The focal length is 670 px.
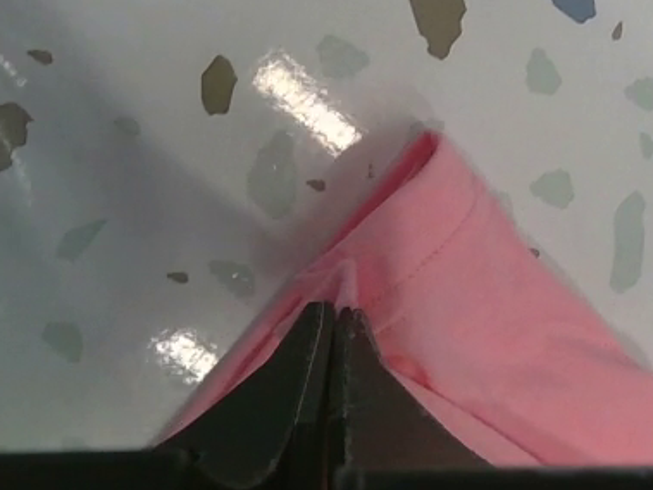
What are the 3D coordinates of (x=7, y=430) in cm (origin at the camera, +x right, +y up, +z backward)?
(-7.9, -4.6, -17.4)

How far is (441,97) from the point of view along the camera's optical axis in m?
0.174

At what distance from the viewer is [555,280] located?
19.6 cm

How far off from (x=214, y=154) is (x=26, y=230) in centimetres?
4.7

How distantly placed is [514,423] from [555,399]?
0.016 m

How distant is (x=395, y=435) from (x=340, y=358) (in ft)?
0.103

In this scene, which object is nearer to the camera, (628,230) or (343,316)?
(343,316)

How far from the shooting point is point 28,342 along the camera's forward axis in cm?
16.9

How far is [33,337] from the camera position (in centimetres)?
16.9

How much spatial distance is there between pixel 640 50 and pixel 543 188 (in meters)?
0.048

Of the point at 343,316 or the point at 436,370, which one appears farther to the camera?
the point at 436,370

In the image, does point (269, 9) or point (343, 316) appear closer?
point (343, 316)

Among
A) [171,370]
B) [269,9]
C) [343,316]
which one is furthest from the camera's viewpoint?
[171,370]

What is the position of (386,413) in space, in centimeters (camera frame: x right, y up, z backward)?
(0.8, -2.2, -8.8)

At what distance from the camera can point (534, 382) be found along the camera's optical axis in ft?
0.669

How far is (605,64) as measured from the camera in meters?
0.181

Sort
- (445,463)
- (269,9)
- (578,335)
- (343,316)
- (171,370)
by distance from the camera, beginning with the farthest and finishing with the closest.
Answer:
(578,335)
(171,370)
(269,9)
(343,316)
(445,463)

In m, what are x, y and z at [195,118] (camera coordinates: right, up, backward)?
(-0.031, 0.030, -0.162)

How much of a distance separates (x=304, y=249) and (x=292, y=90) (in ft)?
0.135

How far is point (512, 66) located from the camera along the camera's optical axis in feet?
0.576

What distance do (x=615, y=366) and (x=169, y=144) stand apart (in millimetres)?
152

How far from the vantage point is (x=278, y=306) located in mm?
180

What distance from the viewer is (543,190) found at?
188 mm
